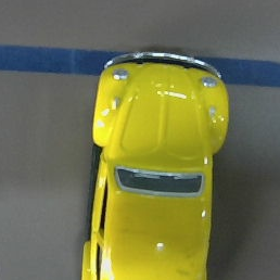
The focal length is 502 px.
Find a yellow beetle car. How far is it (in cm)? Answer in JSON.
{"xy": [153, 204], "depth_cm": 16.9}
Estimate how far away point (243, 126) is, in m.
0.201
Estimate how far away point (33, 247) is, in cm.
20.7
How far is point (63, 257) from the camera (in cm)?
20.8
